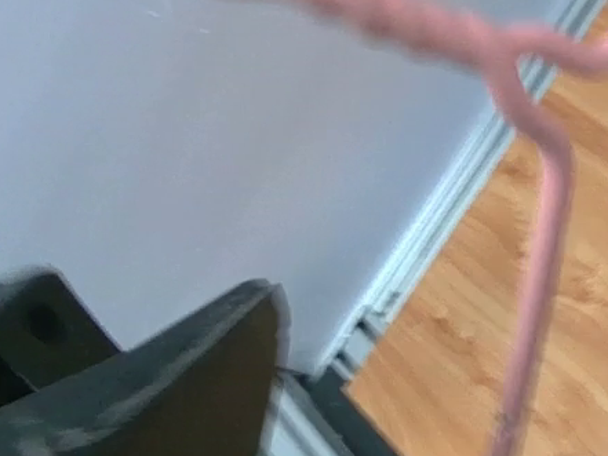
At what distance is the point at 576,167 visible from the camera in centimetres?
57.1

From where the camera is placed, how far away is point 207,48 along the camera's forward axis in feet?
1.880

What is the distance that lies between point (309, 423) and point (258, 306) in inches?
21.56

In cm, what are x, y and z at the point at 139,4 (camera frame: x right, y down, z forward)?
(-9.2, -13.0, 54.4)

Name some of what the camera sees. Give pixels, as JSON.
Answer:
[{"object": "hanger", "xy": [542, 259]}]

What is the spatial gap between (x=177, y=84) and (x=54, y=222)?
0.369ft

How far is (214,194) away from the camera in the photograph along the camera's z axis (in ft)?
2.045

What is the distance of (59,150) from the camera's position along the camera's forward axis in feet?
1.850

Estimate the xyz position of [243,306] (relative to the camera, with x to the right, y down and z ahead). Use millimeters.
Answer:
(-9, 12, 143)

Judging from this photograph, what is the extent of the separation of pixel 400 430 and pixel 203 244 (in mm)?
187

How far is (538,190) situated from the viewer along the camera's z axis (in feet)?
1.969

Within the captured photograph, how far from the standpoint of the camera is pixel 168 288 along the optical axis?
0.640 metres

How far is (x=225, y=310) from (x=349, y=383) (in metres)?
0.544

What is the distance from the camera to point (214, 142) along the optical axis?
0.605m

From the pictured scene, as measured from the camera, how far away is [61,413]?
10.0cm
